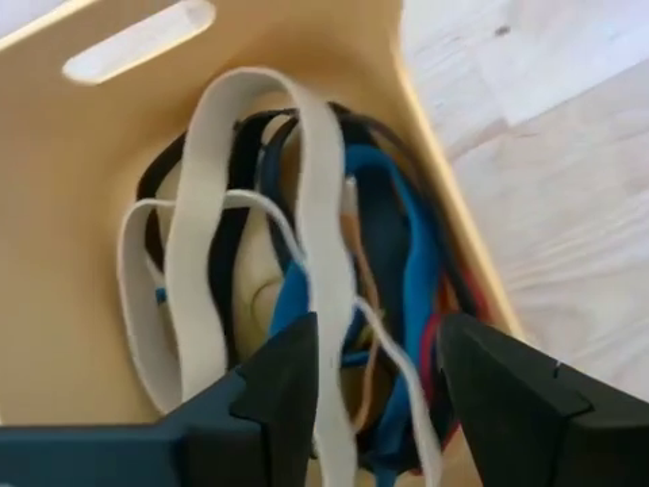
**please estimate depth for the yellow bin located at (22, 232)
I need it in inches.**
5.6 inches.

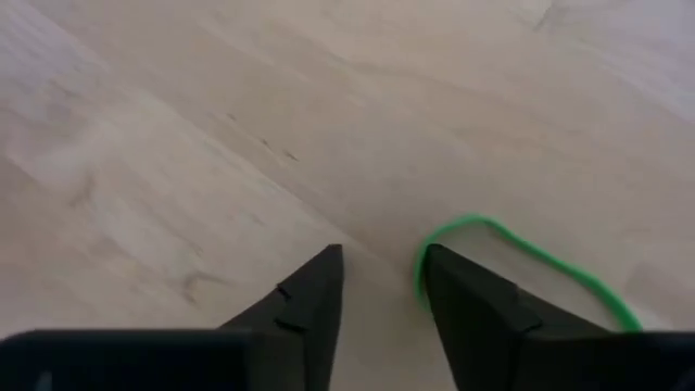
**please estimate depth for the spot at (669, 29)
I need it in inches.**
4.5 inches.

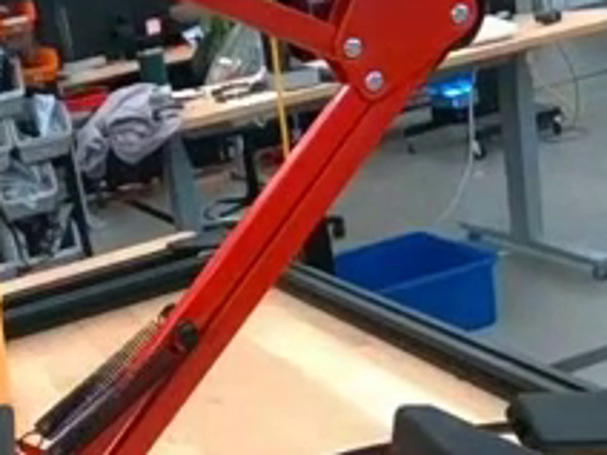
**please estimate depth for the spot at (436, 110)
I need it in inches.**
191.9 inches.

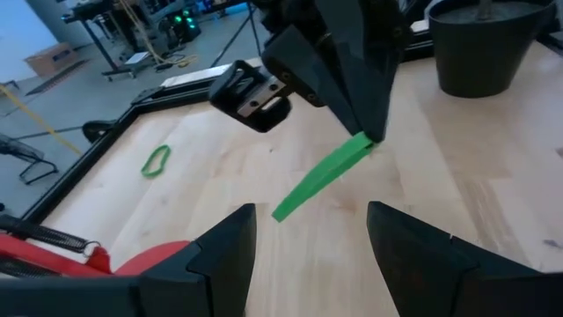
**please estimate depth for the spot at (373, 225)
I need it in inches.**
4.0 inches.

